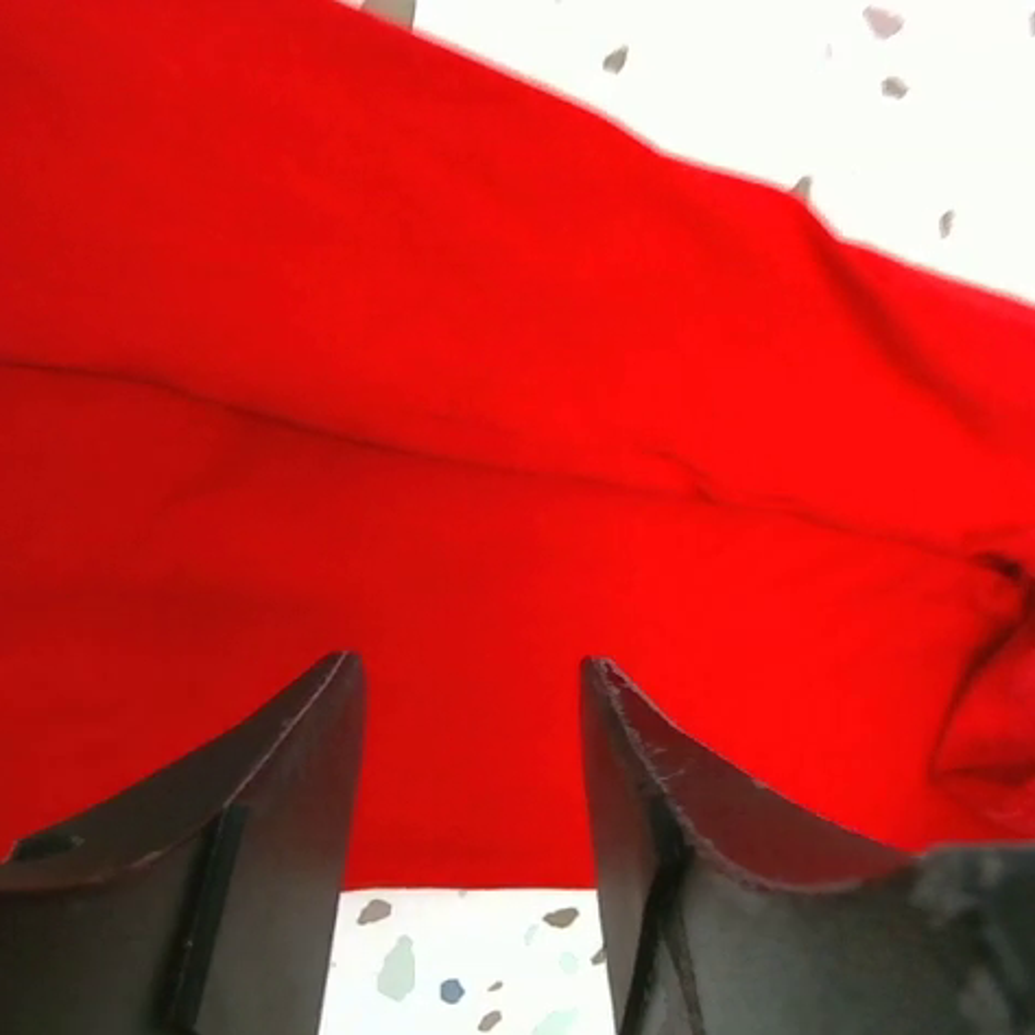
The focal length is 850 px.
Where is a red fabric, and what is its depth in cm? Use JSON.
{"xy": [339, 343], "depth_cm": 21.1}
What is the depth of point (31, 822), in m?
0.200
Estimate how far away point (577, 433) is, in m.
0.245
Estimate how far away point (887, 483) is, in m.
0.301
